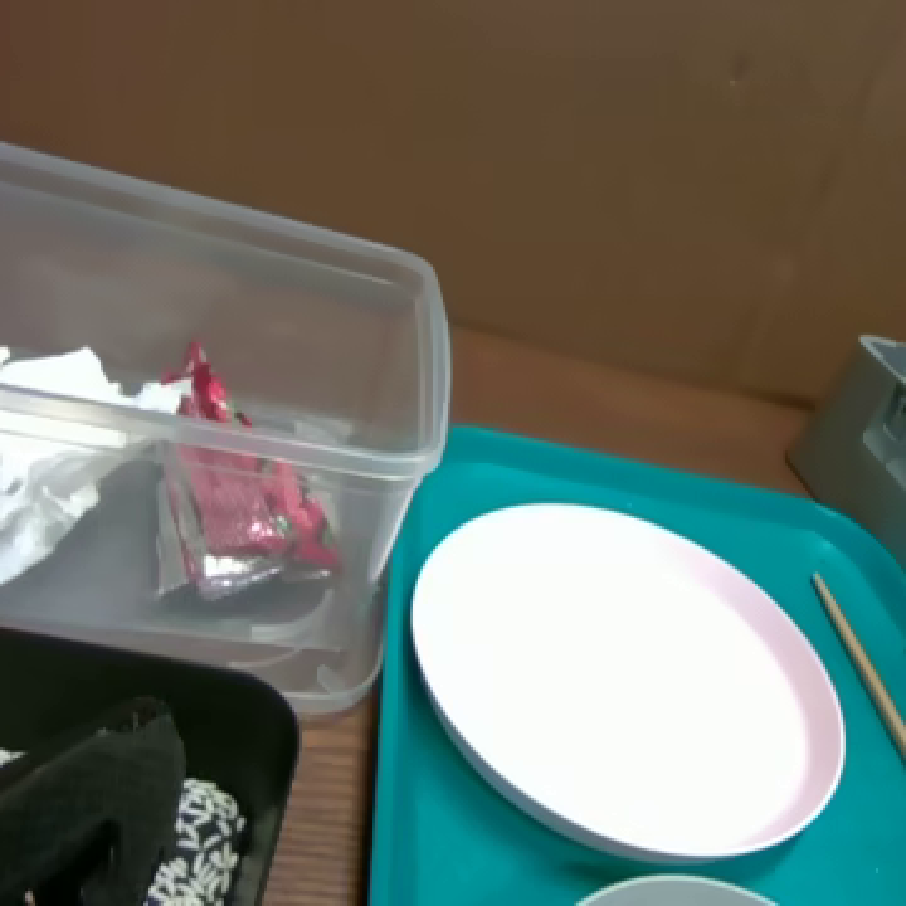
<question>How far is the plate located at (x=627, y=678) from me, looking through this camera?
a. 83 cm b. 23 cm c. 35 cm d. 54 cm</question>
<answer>c. 35 cm</answer>
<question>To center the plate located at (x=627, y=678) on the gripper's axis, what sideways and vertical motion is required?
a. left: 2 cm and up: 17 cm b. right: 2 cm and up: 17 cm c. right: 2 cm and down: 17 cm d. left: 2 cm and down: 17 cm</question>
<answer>c. right: 2 cm and down: 17 cm</answer>
